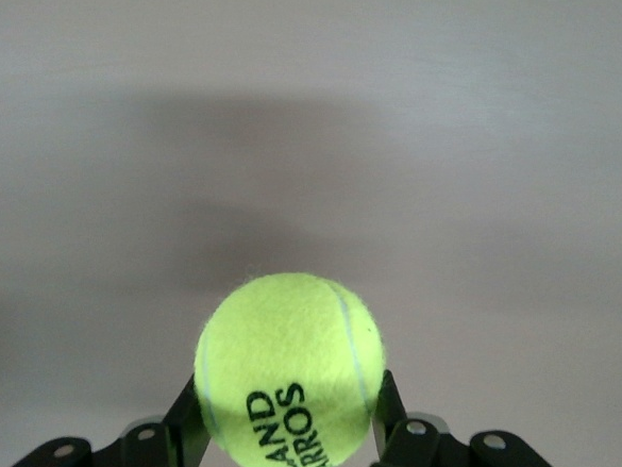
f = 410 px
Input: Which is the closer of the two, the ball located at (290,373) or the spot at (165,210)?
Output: the ball located at (290,373)
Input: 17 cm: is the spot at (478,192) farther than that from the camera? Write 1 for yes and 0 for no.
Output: 1
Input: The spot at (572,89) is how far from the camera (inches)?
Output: approx. 9.8 in
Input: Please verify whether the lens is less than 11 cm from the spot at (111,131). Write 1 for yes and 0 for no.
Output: 0
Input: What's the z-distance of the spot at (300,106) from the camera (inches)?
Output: approx. 10.3 in
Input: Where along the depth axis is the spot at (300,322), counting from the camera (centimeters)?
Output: approx. 12.2 cm
